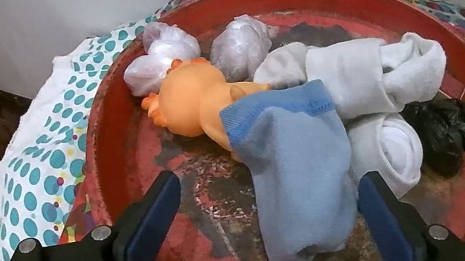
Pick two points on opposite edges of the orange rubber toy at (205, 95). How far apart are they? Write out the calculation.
Real size ~ 4.8 cm
Endpoints: (189, 137), (217, 68)
Size in the image = sqrt((217 - 189)**2 + (137 - 68)**2) = 74 px
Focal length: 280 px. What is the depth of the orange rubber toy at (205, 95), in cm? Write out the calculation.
Distance = focal length * real size / size in the image = 280 * 4.8 / 74 = 18.2 cm
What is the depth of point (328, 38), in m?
0.27
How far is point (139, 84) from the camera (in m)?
0.19
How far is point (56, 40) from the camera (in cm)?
59.4
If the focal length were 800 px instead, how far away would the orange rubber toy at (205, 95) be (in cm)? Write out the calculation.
Distance = focal length * real size / size in the image = 800 * 4.8 / 74 = 51.9 cm
